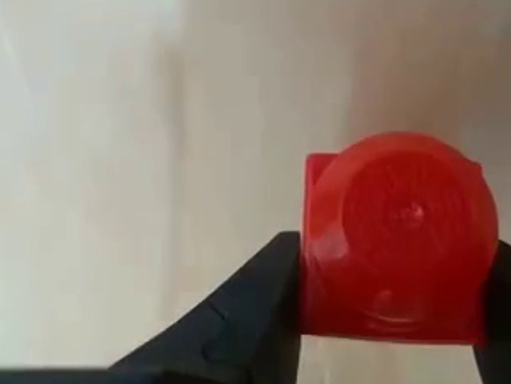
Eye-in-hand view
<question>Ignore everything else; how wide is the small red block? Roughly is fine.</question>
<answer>29 millimeters.</answer>
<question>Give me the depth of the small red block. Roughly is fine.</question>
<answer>78 millimeters.</answer>
